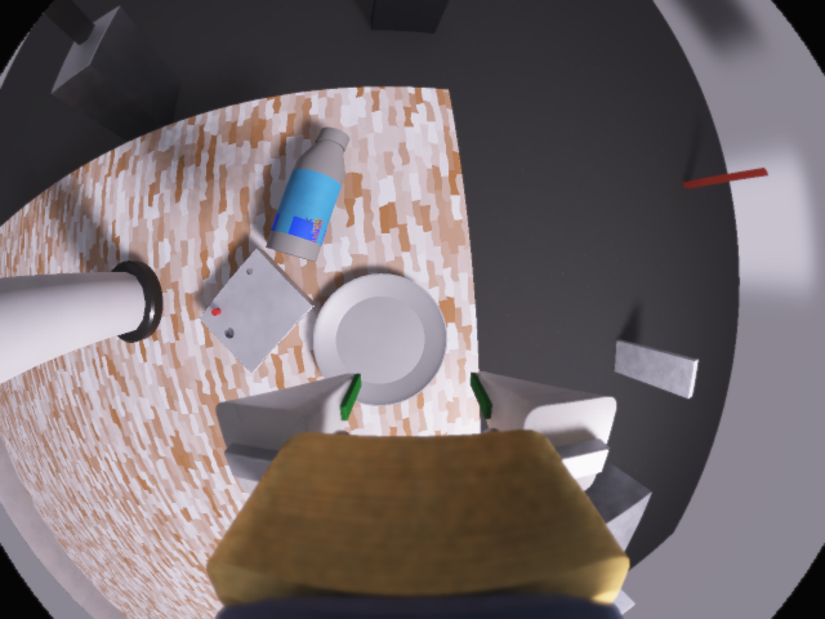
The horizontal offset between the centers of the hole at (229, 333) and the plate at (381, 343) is 0.147 metres.
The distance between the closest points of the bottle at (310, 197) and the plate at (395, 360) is 0.032 metres.
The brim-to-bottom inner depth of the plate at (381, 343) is 0.008 metres.
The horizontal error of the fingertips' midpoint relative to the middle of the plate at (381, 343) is 0.016 metres.
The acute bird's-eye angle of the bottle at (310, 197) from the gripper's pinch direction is 72 deg.
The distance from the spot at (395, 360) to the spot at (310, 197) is 0.174 metres.
